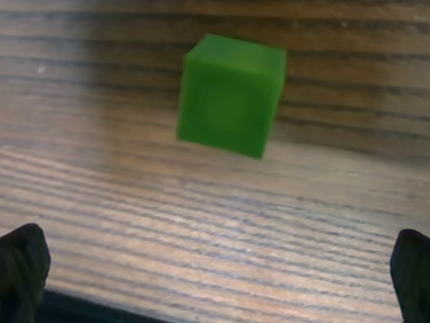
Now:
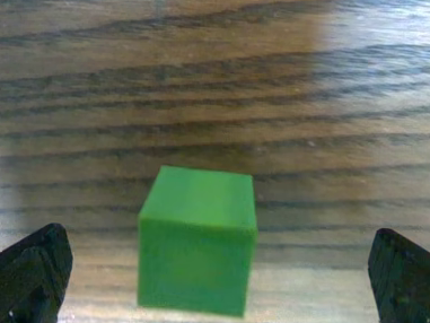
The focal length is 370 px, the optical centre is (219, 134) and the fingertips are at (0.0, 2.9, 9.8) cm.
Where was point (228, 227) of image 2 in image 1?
[258, 74]
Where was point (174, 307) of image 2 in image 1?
[205, 144]
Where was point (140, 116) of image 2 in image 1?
out of view
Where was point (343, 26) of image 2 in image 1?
out of view
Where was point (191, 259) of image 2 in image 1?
[224, 100]
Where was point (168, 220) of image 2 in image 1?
[209, 63]
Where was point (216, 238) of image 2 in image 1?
[246, 84]
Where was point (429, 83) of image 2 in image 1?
out of view
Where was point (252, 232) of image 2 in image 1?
[279, 80]
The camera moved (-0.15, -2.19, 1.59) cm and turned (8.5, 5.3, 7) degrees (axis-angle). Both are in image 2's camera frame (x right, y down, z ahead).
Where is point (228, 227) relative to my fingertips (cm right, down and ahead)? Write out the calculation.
Same point in image 1: (258, 74)
Lens distortion: small
With the camera's turn undone = (258, 74) rotated by (-8.5, -5.3, -7) degrees = (219, 127)
Parallax in y = 127 − 227 = -100 px
Pixels from centre = 127 − 134 = -7 px
Depth = (focal length × move down − pixels from centre × move ahead) ÷ parallax = (370 × (-2.19) − (-7) × 1.59) ÷ (-100) = (-810.3 − (-11.13)) ÷ (-100) = -799.17 ÷ (-100) = 8.0 cm
Right of the camera = (x − centre x) × depth ÷ focal length = (228 − 219) × 8.0 ÷ 370 = 0.2 cm
Down from the camera = (y − centre y) × depth ÷ focal length = (227 − 134) × 8.0 ÷ 370 = 2.0 cm
From the fingertips = (right, down, depth) − fingertips = (0.2, 2.0, 8.0) − (0.0, 2.9, 9.8) = (0.2, -0.9, -1.8) cm
Would the fingertips close on that exact spot? maybe
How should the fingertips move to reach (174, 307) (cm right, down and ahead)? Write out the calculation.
Same point in image 1: (205, 144)
Lens distortion: small
With the camera's turn undone = (205, 144) rotated by (-8.5, -5.3, -7) degrees = (175, 204)
Parallax in y = 204 − 307 = -103 px
Pixels from centre = 204 − 134 = 70 px
Depth = (focal length × move down − pixels from centre × move ahead) ÷ parallax = (370 × (-2.19) − 70 × 1.59) ÷ (-103) = (-810.3 − 111.3) ÷ (-103) = -921.6 ÷ (-103) = 8.9 cm
Right of the camera = (x − centre x) × depth ÷ focal length = (174 − 219) × 8.9 ÷ 370 = -1.1 cm
Down from the camera = (y − centre y) × depth ÷ focal length = (307 − 134) × 8.9 ÷ 370 = 4.2 cm
From the fingertips = (right, down, depth) − fingertips = (-1.1, 4.2, 8.9) − (0.0, 2.9, 9.8) = (-1.1, 1.3, -0.9) cm
Would the fingertips close on that exact spot? yes
